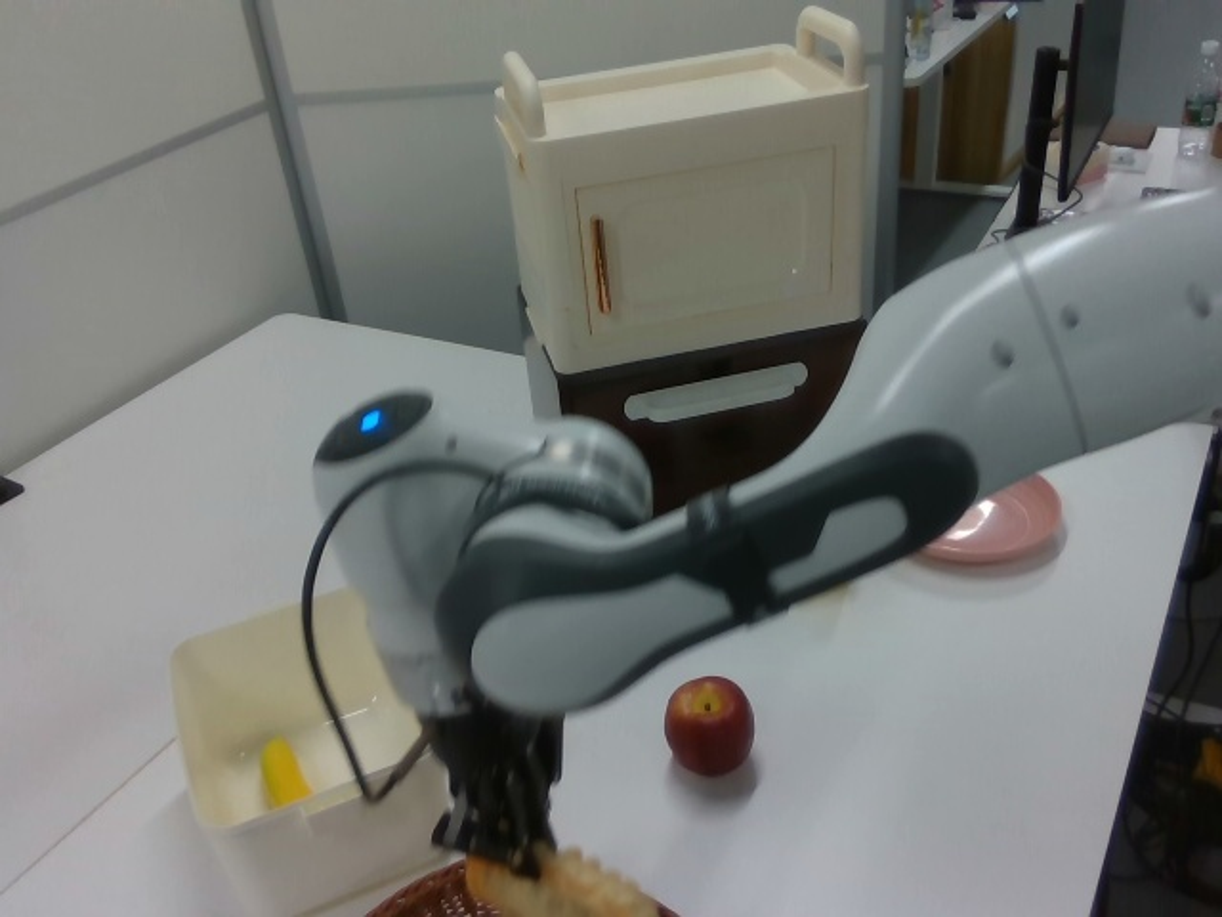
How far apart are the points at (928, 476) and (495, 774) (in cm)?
36.1
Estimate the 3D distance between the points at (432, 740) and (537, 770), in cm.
9.1
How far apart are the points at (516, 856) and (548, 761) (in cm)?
6.4
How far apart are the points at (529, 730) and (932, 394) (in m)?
0.337
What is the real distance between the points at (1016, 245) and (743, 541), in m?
0.188
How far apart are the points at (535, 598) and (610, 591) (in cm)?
3.3
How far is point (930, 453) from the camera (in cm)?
49.9
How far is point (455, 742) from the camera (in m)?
0.691
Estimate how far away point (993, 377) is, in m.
0.510
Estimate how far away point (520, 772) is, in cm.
75.3
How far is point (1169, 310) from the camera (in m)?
0.497
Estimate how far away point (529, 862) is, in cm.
77.8
